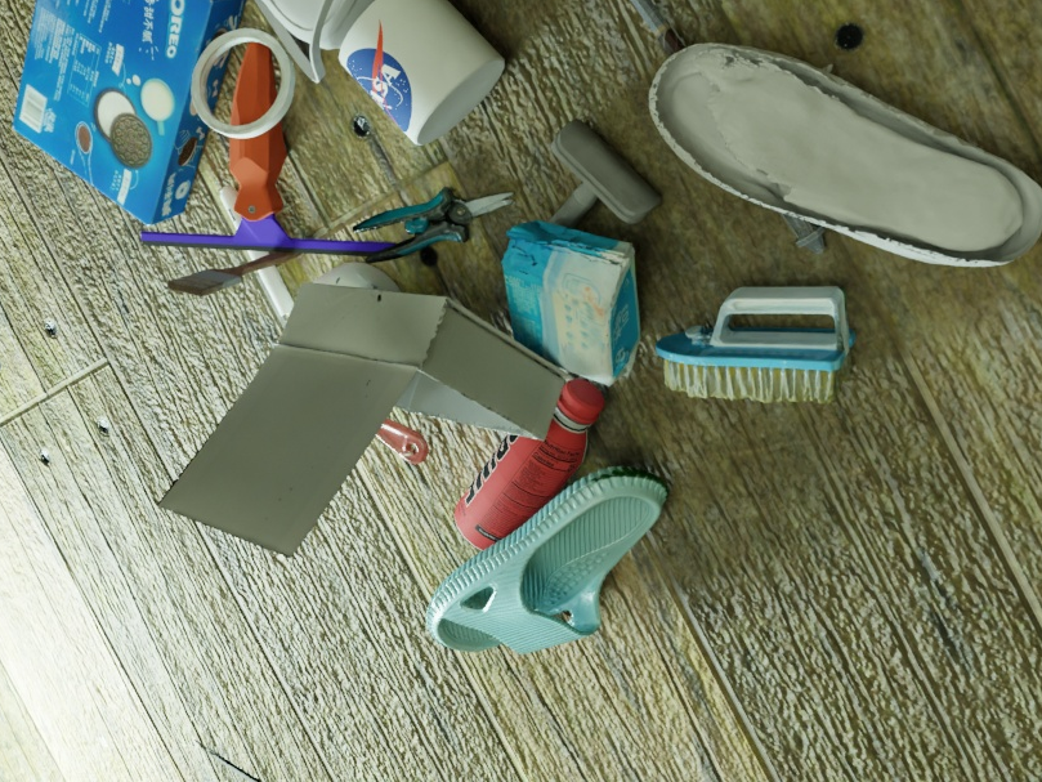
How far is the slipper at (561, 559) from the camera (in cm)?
98.5
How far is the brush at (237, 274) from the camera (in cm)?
103.6
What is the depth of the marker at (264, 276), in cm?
110.7
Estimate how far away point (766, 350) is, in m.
0.819
